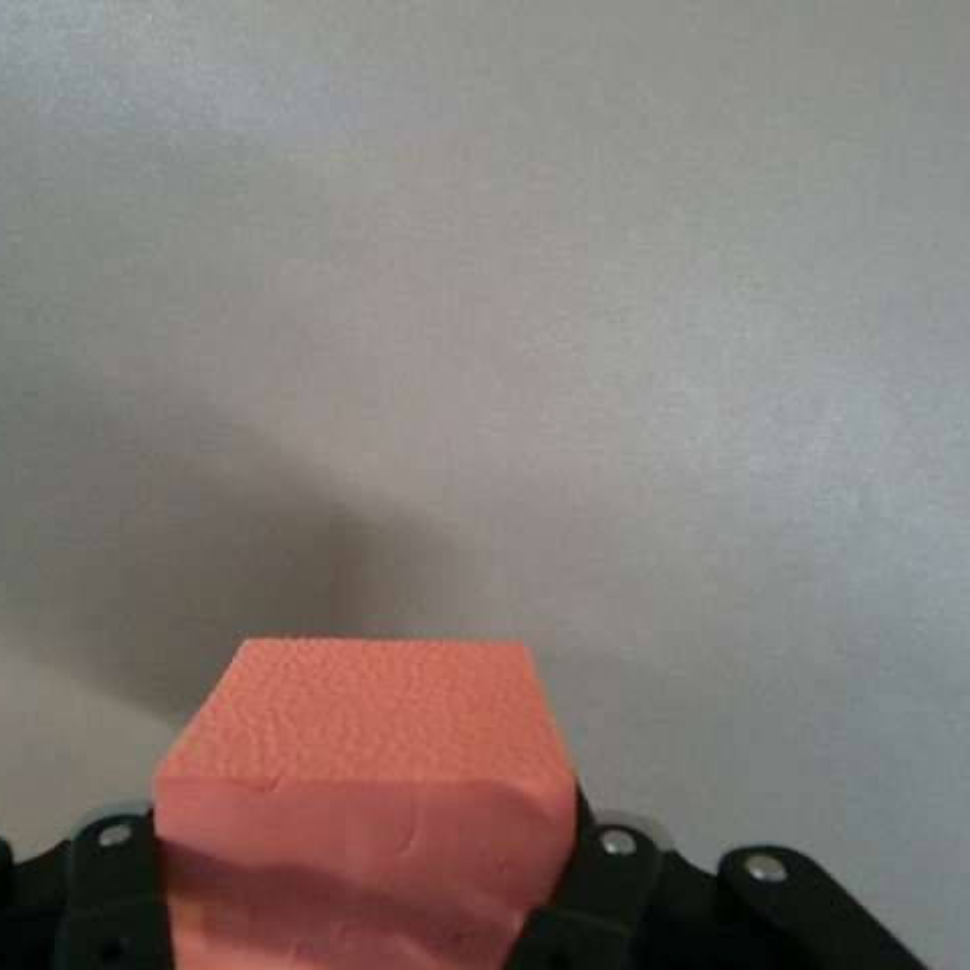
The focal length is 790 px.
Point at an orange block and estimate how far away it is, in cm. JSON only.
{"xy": [366, 797], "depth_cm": 10.7}
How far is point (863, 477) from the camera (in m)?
0.213
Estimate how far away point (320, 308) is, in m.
0.202
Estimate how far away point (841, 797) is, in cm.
23.7
